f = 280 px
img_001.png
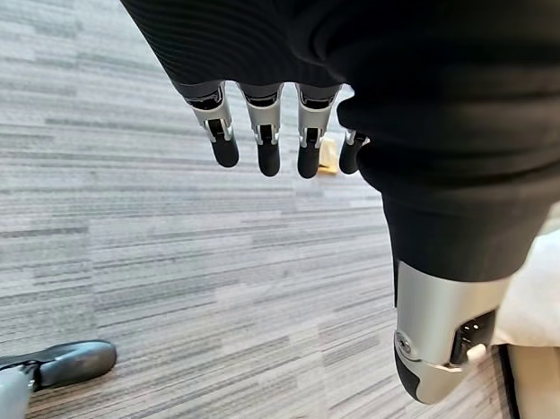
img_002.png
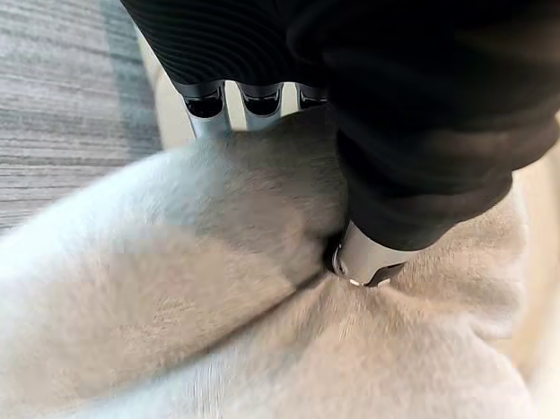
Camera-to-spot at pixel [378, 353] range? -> 3.4 inches.
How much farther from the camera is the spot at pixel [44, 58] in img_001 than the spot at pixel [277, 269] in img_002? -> 18.2 inches.
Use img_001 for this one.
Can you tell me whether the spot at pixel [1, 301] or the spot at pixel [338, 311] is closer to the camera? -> The spot at pixel [1, 301].
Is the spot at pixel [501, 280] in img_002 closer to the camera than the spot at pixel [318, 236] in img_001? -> Yes.
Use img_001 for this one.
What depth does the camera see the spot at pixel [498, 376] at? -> 40.1 inches.
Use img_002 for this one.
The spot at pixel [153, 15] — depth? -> 2.8 inches.
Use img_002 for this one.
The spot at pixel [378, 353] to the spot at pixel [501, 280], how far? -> 2.1 inches.
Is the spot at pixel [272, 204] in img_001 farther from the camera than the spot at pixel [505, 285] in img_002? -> Yes.
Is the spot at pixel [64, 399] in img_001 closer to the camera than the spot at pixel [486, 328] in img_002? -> No.
